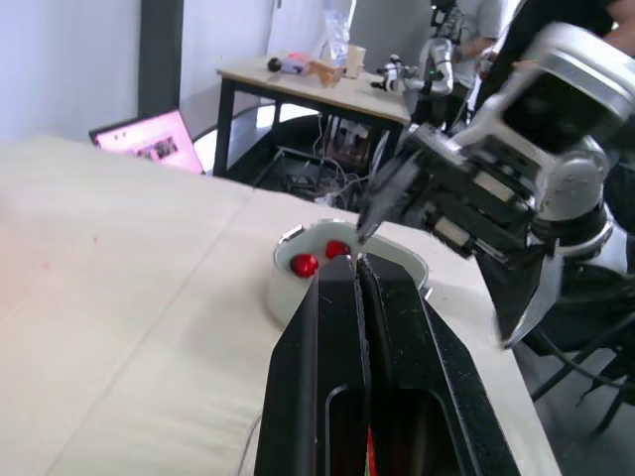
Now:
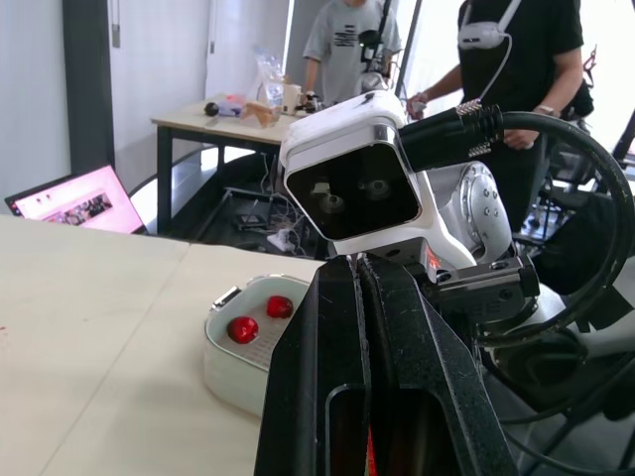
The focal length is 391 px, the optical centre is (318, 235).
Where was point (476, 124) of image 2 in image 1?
moved
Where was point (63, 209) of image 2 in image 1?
[135, 148]
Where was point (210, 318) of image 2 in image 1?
[278, 249]
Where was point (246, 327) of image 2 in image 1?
[308, 263]
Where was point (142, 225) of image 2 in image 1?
[203, 171]
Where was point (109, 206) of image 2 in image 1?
[175, 150]
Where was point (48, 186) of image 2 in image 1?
[124, 125]
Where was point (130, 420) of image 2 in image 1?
[202, 328]
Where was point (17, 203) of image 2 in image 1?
[98, 137]
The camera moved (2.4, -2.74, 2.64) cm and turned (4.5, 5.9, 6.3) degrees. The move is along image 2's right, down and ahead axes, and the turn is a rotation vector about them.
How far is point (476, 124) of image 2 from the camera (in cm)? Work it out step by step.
In image 1: it moved, so can't triangulate
Estimated depth ≈ 12.6 cm
